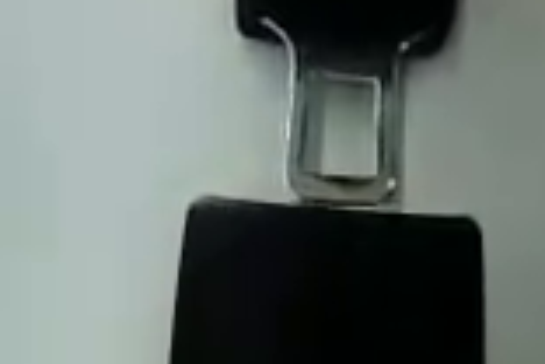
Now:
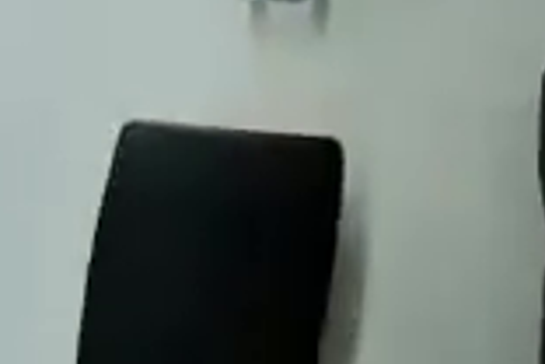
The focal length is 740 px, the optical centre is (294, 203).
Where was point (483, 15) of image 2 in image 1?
out of view
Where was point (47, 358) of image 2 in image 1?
out of view
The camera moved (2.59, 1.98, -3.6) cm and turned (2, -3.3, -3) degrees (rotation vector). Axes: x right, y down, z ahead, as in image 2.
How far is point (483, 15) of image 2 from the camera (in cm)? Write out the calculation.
In image 1: out of view, so can't triangulate
Depth by eye ≈ 20.4 cm
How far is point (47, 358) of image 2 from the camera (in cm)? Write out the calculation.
In image 1: out of view, so can't triangulate
Depth by eye ≈ 15.8 cm
